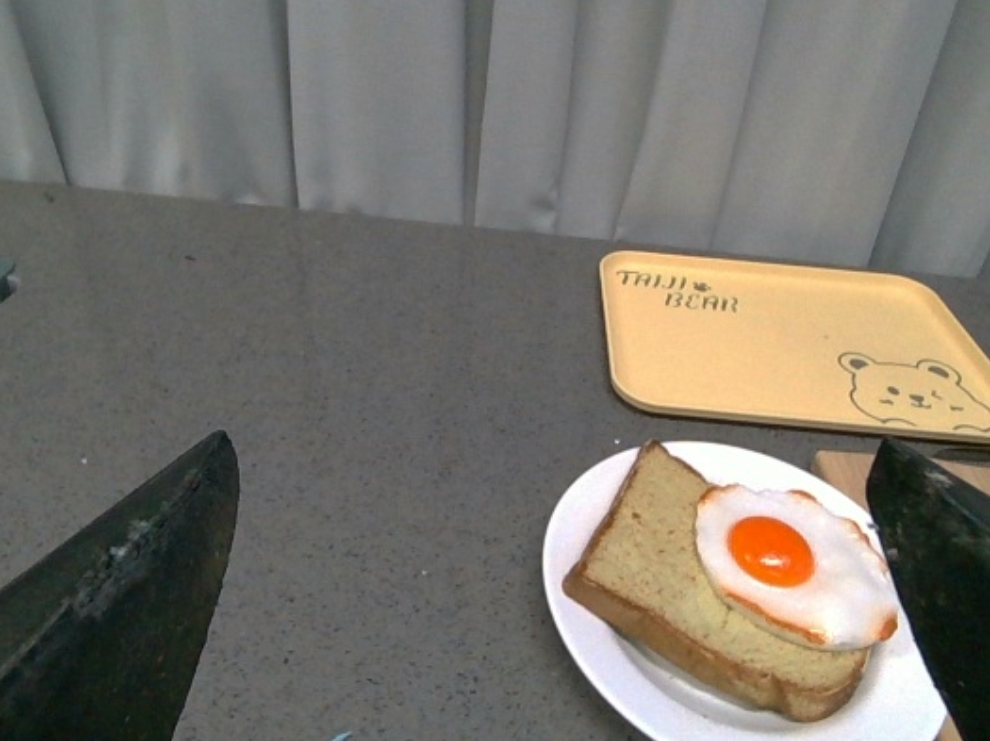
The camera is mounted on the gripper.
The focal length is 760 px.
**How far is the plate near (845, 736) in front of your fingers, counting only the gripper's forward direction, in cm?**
11.2 centimeters forward.

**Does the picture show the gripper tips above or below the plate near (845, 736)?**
In the picture, the gripper tips are above the plate near (845, 736).

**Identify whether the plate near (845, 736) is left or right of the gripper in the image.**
From what I can see, right.

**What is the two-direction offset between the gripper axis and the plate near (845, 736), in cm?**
Go 15.0 centimeters right and 25.2 centimeters down.

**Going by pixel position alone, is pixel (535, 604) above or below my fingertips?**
Pixel (535, 604) appears below the fingertips in the picture.

